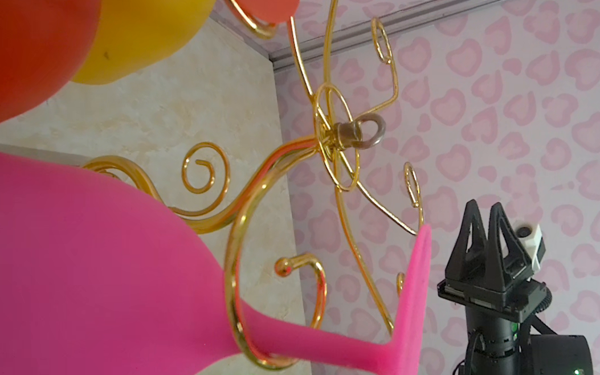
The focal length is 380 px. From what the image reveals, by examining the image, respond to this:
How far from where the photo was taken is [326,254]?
0.858m

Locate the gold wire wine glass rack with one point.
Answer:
(340, 138)

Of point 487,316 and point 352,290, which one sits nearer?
point 487,316

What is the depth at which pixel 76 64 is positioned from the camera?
16.6 cm

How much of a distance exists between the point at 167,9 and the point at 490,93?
67.5cm

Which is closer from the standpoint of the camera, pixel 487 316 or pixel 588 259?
pixel 487 316

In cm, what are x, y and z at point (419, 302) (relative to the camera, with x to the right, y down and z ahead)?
(3.1, 2.8, 9.5)

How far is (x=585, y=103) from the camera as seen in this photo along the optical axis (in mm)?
638

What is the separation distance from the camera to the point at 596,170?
24.51 inches

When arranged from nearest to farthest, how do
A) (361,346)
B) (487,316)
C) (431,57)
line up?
(361,346), (487,316), (431,57)

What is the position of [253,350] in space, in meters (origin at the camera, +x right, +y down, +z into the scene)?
(-0.011, 0.041, 0.104)

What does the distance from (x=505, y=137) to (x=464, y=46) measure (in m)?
0.195

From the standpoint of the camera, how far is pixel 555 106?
0.661m

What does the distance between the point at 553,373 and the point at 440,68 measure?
23.34 inches

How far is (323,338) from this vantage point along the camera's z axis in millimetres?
97

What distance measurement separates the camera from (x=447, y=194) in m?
0.748

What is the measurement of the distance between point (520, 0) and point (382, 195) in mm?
459

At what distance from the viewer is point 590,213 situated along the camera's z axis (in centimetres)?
62.3

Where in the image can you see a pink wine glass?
[25,280]
